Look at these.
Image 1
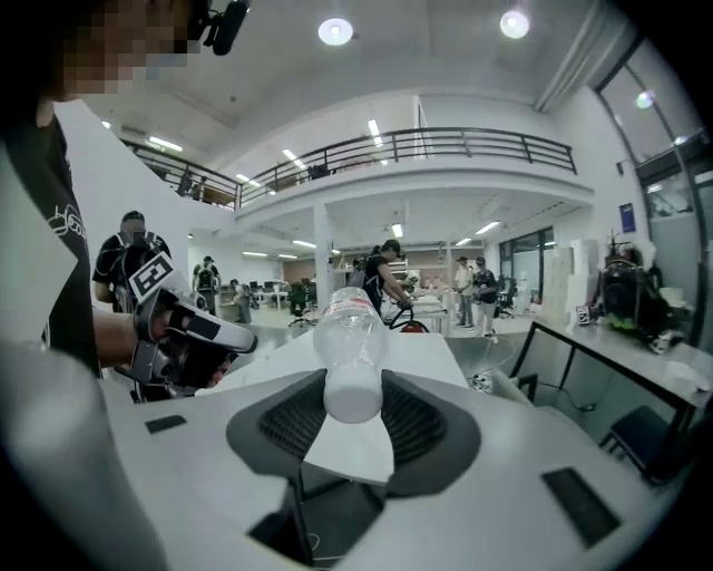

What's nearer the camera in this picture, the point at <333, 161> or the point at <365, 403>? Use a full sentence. Of the point at <333, 161> and the point at <365, 403>, nearest the camera position is the point at <365, 403>.
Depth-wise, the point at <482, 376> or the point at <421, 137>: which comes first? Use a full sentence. Between the point at <482, 376> and the point at <421, 137>, the one that comes first in depth is the point at <482, 376>.
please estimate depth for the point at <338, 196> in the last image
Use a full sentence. The camera sees the point at <338, 196> in the last image at a depth of 2.65 m.
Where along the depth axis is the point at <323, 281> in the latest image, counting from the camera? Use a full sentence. The range from the camera to the point at <323, 281> in the latest image is 2.86 m.
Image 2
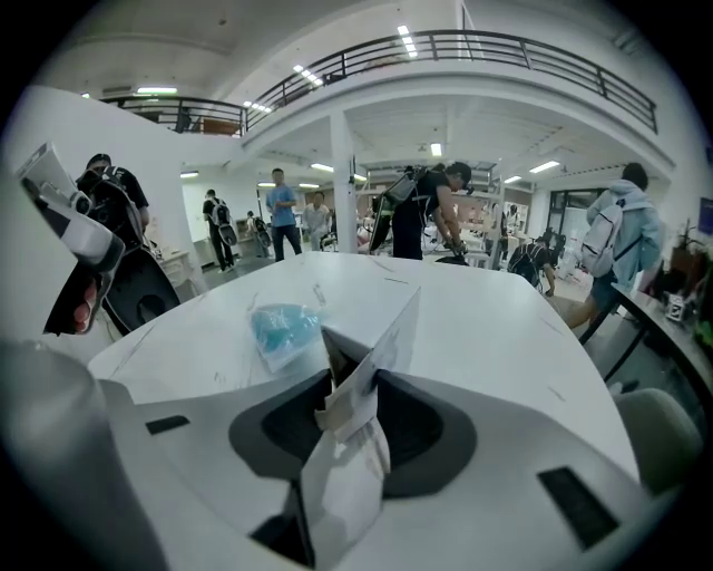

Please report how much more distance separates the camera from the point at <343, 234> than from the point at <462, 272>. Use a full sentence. The point at <343, 234> is farther from the camera than the point at <462, 272> by 2.07 m.
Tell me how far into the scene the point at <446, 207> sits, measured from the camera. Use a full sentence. From where the picture was taken, the point at <446, 207> is about 1.04 m away.
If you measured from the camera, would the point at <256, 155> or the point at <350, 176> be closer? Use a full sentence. In this photo, of the point at <256, 155> and the point at <350, 176>, the one closer to the camera is the point at <350, 176>.
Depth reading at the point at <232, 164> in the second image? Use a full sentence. The estimated depth of the point at <232, 164> in the second image from the camera is 2.94 m.
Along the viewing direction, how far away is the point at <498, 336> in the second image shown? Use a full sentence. The distance from the camera to the point at <498, 336> in the second image shown is 0.17 m.
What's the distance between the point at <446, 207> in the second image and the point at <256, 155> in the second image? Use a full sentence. A string stretched from the point at <446, 207> in the second image to the point at <256, 155> in the second image would measure 4.05 m.
